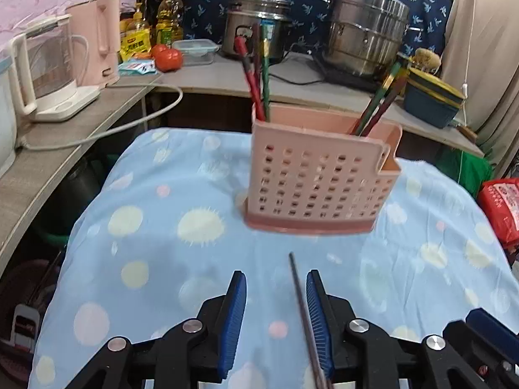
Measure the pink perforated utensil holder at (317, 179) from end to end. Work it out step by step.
Actual size ≈ 16.0 cm
Edges: (319, 234), (329, 110)
Size in the image = sqrt((329 - 319)^2 + (234 - 110)^2) = 124 px
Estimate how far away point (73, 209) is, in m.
0.467
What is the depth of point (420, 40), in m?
0.836
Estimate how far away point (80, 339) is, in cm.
18.4
